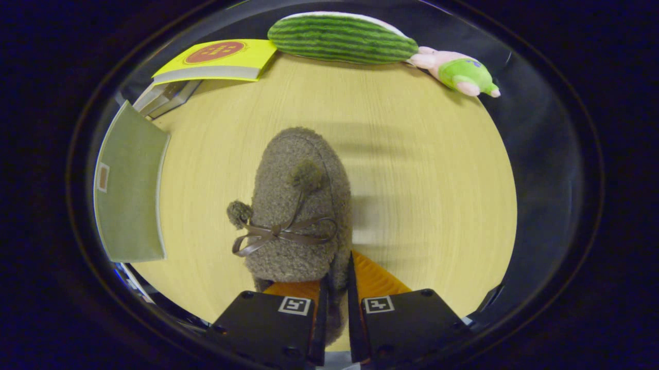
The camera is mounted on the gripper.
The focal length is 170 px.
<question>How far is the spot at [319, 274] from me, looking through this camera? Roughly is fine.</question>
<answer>4 inches</answer>
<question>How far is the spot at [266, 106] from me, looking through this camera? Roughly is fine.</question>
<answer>8 inches</answer>
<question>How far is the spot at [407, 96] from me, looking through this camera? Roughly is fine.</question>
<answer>9 inches</answer>
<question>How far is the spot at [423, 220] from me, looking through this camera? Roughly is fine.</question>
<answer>7 inches</answer>
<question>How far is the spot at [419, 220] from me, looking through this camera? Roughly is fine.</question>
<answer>7 inches</answer>
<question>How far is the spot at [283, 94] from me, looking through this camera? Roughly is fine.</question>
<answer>8 inches</answer>
